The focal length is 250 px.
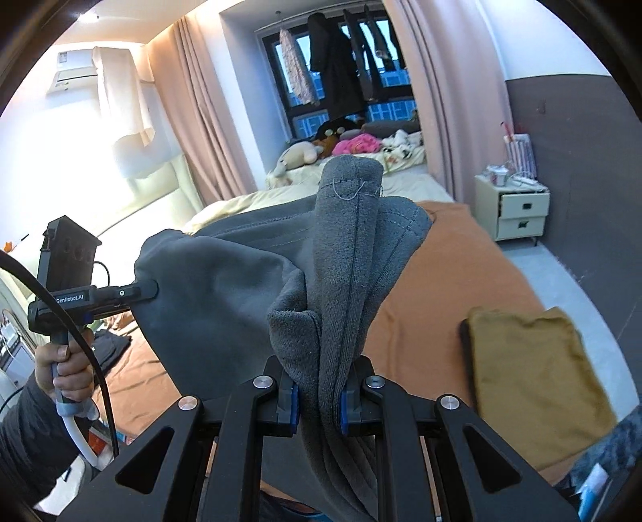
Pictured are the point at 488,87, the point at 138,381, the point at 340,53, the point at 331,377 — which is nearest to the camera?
the point at 331,377

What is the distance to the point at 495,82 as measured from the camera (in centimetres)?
110.3

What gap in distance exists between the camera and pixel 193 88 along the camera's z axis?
57.75 inches

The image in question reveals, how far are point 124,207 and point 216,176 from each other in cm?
78.5

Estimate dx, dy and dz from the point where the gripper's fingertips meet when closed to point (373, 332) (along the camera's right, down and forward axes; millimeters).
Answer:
(123, 108, 415)

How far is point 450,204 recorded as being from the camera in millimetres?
1026

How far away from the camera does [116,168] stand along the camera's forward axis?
1.239 m

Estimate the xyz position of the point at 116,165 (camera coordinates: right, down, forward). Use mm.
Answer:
(-1368, -691, 1236)

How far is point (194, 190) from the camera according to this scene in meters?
1.934

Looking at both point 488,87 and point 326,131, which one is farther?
point 326,131

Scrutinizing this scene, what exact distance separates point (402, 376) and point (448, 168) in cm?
161.0

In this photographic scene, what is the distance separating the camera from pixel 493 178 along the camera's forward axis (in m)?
1.257

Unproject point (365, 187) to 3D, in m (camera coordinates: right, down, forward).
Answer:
(0.018, -0.030, 0.094)

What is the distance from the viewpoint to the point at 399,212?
102 mm

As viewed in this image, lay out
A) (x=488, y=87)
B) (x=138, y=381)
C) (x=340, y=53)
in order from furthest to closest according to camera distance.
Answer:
(x=340, y=53) → (x=488, y=87) → (x=138, y=381)

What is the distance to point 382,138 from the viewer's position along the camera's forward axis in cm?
177.2

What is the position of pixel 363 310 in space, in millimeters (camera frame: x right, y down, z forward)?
(17, 16, 92)

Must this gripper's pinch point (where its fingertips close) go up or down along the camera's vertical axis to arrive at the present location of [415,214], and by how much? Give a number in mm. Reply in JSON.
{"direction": "up", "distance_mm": 59}

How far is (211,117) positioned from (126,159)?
0.725 m

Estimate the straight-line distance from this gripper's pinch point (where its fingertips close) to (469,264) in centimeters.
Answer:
65.7

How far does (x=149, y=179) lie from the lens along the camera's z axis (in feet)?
5.063

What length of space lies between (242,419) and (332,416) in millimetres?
35

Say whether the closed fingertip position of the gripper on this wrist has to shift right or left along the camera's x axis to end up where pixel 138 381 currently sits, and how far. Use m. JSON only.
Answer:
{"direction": "left", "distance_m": 0.493}

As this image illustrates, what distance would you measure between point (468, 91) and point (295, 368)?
6.500 feet

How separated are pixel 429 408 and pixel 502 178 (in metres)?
1.740

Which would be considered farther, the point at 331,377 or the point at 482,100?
the point at 482,100

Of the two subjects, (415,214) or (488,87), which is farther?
(488,87)
